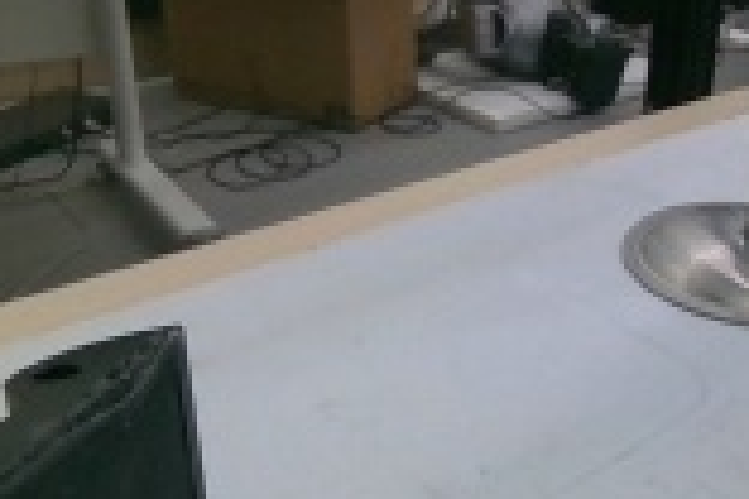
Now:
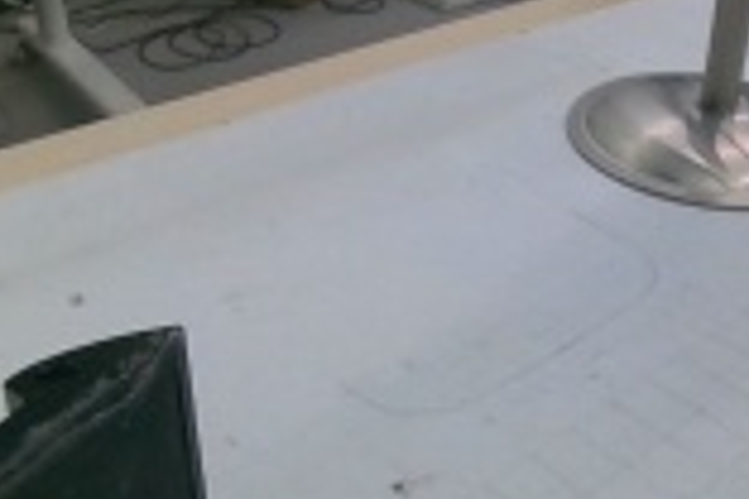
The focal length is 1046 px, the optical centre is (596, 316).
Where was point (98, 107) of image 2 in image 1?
[170, 225]
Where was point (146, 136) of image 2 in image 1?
[242, 260]
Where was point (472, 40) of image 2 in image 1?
[535, 171]
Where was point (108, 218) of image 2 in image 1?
[213, 334]
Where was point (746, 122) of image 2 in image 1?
out of view
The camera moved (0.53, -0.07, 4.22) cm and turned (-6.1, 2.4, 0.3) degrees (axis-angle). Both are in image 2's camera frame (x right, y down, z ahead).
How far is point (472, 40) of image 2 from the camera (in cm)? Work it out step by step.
Same point in image 1: (535, 171)
Lens distortion: small
Corrected for the turn = (535, 171) rotated by (6.1, -2.4, -0.3) degrees = (488, 55)
Shift in x = 488 − 472 = 16 px
Pixels from centre = 488 − 596 = -108 px
Depth = (focal length × move right − pixels from centre × move ahead) ÷ shift = (1046 × 0.53 − (-108) × 4.22) ÷ 16 = (554.38 − (-455.76)) ÷ 16 = 1010.14 ÷ 16 = 63.1 cm
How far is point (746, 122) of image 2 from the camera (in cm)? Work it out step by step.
Same point in image 1: out of view, so can't triangulate
Depth ≈ 53.3 cm
